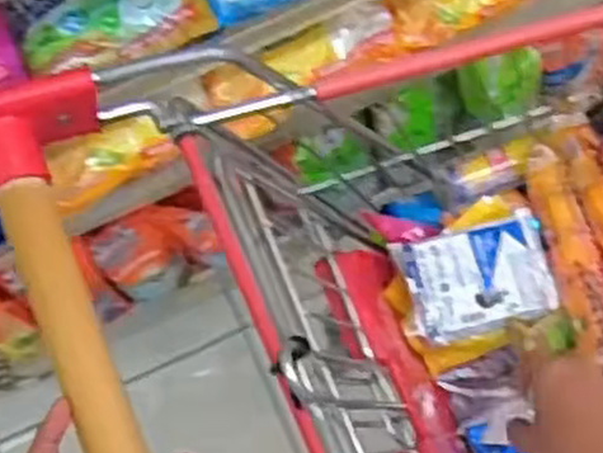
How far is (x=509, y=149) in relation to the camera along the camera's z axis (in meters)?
0.823

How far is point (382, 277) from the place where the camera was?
77.3 centimetres

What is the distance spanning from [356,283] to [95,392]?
0.278 m

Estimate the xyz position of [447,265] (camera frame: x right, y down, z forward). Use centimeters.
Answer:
(11.9, 3.2, 74.3)

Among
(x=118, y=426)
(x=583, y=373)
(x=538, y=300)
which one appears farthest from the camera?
(x=538, y=300)

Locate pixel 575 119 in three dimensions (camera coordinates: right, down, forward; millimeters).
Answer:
(239, -93, 784)

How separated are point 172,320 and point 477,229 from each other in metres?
0.904

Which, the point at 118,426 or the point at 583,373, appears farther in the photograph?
the point at 583,373

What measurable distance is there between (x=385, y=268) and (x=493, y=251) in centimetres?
9.4

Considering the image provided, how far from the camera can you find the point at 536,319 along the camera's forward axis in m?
0.735

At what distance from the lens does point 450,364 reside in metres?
0.758

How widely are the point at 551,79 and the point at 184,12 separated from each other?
58.3 cm

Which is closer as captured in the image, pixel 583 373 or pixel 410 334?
pixel 583 373

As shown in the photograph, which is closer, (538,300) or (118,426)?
(118,426)

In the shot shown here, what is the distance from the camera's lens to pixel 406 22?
100.7 cm

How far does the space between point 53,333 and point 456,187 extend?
1.428 feet

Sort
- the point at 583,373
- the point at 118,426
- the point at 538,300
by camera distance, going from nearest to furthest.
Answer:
the point at 118,426
the point at 583,373
the point at 538,300

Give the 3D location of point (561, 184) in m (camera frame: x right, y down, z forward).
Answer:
(0.218, -0.035, 0.757)

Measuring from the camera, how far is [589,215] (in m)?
0.721

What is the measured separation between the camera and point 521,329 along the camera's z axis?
0.739 metres

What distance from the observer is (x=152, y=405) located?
1578 mm

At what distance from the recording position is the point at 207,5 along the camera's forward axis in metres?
0.796

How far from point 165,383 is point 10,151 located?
1.099m
